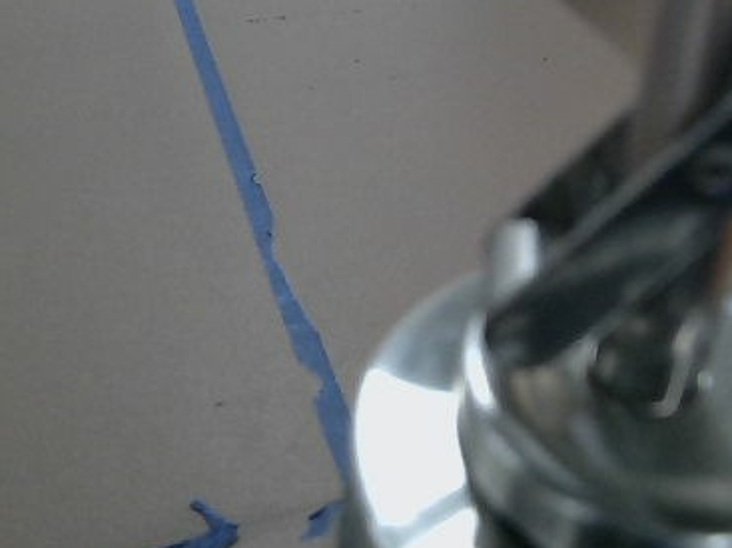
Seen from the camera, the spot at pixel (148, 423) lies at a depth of 11.5 inches.
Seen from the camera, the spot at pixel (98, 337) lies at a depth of 12.7 inches.
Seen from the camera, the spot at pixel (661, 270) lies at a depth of 5.3 inches.
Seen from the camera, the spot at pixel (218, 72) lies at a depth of 18.4 inches.
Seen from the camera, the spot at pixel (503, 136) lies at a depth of 16.8 inches.
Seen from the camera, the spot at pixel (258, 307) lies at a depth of 13.2 inches.
